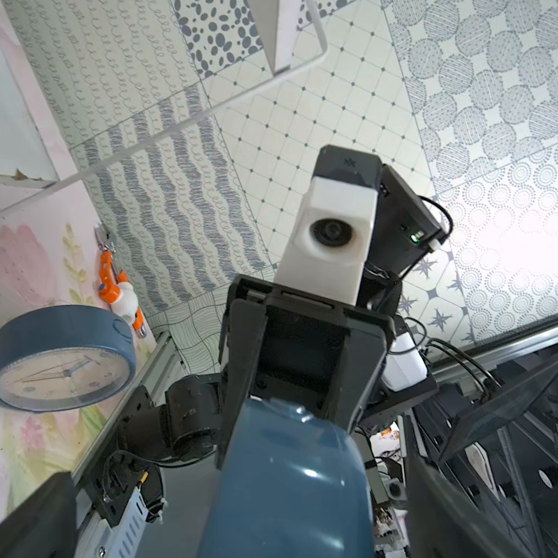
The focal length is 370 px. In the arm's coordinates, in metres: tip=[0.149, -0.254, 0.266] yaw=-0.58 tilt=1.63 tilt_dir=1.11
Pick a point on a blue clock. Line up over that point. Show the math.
Blue clock: at (61, 361)
Going straight down, the gripper lands at: (243, 491)
Error right in the image ≈ 0.010 m (as if seen from straight overhead; perspective puts the point's pixel left of the landing spot)
Error up in the image ≈ 0.203 m
Image right, in the arm's axes = (cos(yaw), sin(yaw)) = (cos(-0.58), sin(-0.58)) = (0.836, -0.548)
Image up, in the arm's axes = (-sin(yaw), cos(yaw)) = (0.548, 0.836)
Move = error right · image right + error up · image up = 0.010 · (0.836, -0.548) + 0.203 · (0.548, 0.836) = (0.120, 0.164) m
New position = tip + move = (0.149, -0.254) + (0.120, 0.164) = (0.269, -0.090) m
Length of the move = √(0.120² + 0.164²) = 0.203 m
Lined up already (within 0.02 m)? 0.203 ≥ 0.02, so no
